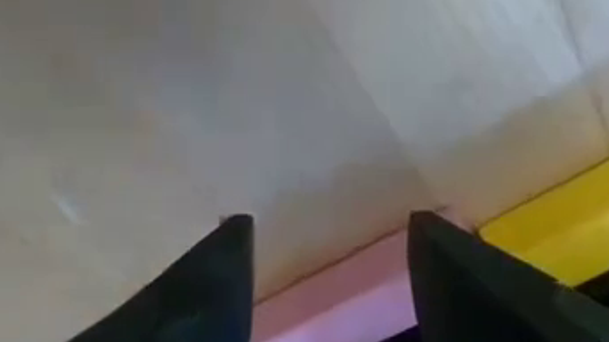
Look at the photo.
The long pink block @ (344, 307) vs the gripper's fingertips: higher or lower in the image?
Lower.

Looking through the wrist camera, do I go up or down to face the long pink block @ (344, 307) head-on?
Down.

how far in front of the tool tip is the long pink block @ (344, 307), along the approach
0.046 m.

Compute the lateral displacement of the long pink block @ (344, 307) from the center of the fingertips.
Right: 0.009 m.

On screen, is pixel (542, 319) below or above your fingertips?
Below.

